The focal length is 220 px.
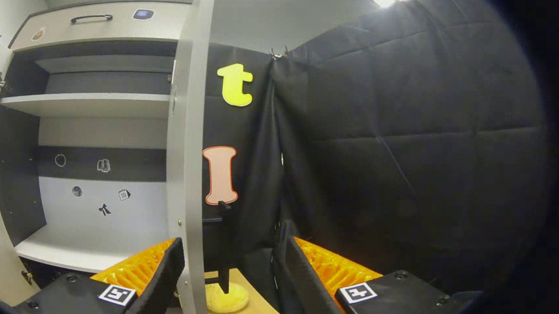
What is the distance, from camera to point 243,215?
41.23 inches

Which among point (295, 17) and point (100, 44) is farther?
point (295, 17)

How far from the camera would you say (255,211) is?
106.8cm

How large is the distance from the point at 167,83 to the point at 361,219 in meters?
0.883

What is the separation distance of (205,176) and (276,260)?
0.649 meters

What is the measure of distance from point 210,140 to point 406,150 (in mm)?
819

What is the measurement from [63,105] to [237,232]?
1.001 meters

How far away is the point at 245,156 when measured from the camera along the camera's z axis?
106.1cm

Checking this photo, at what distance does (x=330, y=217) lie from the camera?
0.847m

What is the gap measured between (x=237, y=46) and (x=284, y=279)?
1.529m

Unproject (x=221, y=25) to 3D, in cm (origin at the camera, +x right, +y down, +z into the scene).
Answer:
(-30.9, -93.2, 102.9)

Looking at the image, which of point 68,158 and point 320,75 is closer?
point 68,158

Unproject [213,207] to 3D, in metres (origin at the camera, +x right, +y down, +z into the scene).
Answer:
(-0.305, 0.279, 0.937)

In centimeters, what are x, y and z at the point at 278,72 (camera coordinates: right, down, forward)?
(1.6, -56.5, 115.3)

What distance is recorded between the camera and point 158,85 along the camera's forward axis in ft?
1.952

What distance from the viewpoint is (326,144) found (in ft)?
2.778

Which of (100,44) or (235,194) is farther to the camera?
(235,194)

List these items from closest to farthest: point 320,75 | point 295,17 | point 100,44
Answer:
point 100,44 < point 320,75 < point 295,17

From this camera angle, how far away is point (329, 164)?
2.732ft

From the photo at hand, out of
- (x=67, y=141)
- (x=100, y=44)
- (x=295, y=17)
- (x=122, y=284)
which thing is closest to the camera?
(x=122, y=284)

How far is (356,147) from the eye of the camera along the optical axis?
2.403ft

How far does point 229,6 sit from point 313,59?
2.542 ft

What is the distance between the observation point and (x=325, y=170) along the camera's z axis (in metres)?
0.859
